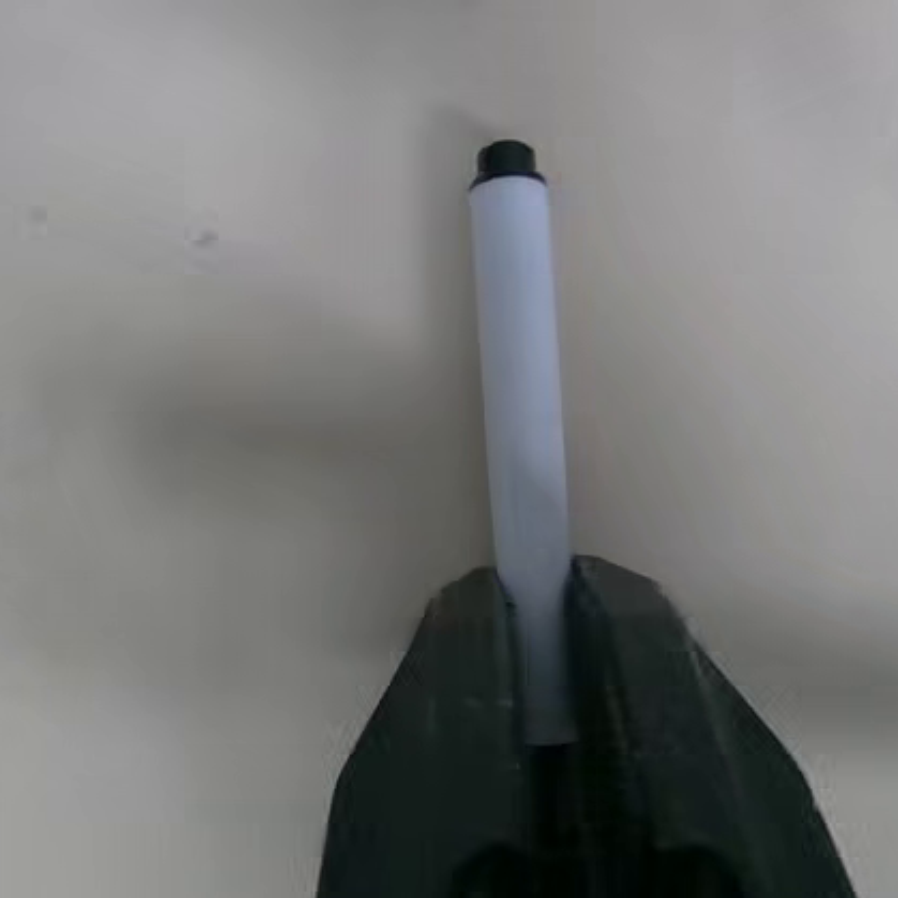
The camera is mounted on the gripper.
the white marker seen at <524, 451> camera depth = 9.1 centimetres
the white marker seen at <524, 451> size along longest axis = 6.1 centimetres
